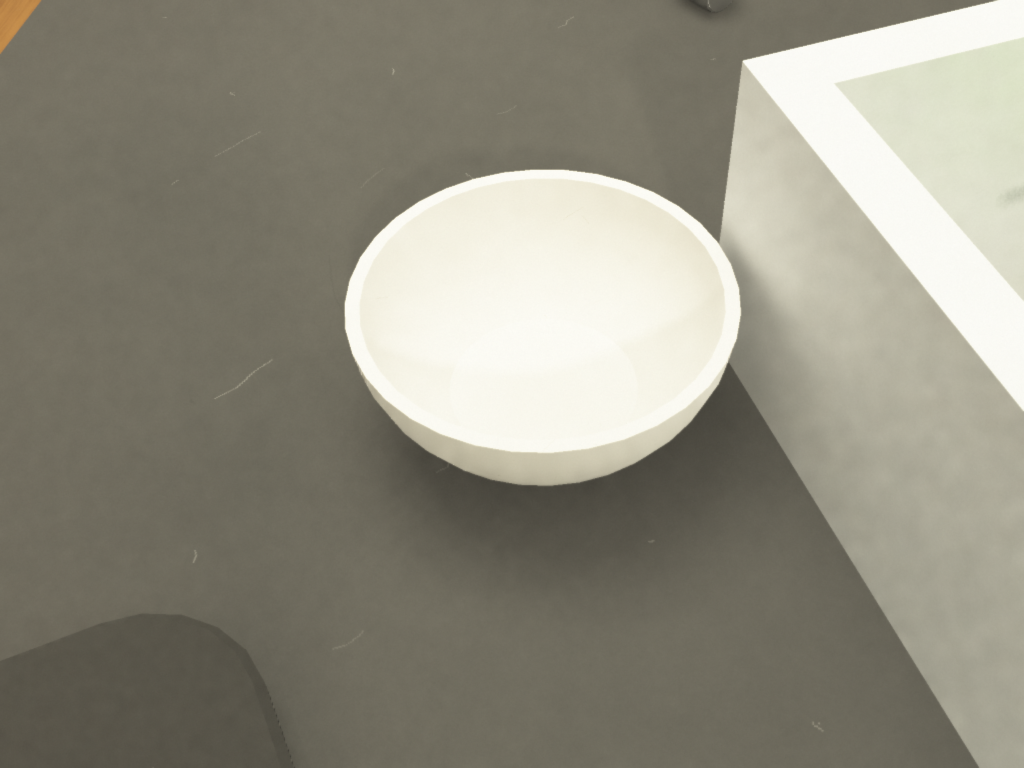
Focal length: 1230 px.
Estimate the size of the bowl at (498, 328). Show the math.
True span ~ 7.9 cm
Edges: (346, 328), (737, 328)
Span in the image = 737 - 346 = 391 px
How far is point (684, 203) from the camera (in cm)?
32.3
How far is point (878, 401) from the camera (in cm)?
22.1
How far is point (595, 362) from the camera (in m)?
0.283
